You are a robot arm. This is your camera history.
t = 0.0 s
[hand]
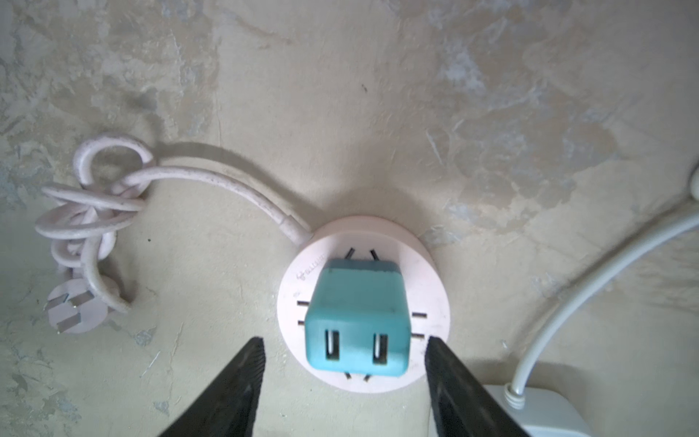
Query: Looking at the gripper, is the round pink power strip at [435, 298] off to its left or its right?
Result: right
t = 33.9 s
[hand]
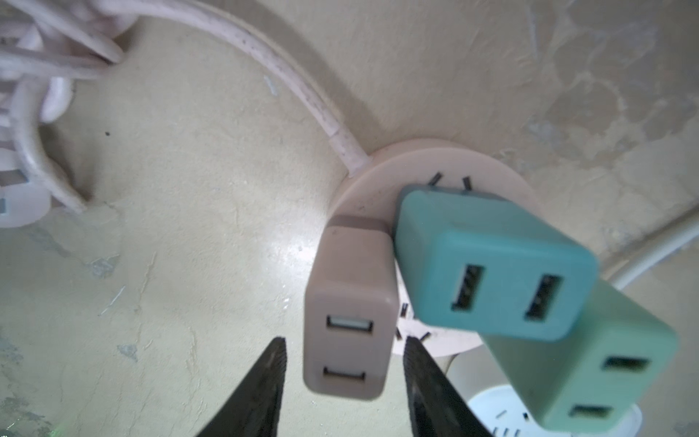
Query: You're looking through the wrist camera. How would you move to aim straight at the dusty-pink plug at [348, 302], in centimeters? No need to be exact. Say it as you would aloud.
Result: right: zero centimetres / up: four centimetres
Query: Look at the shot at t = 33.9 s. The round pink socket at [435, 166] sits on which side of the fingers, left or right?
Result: right
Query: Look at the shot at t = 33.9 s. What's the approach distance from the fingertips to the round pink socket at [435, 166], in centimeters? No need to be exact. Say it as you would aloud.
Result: three centimetres
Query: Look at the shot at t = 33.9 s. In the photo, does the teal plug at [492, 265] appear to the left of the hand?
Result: no
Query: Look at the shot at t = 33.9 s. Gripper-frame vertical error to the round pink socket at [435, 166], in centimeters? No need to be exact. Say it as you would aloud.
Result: up: six centimetres
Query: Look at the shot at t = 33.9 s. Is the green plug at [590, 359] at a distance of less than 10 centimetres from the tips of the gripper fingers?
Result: yes
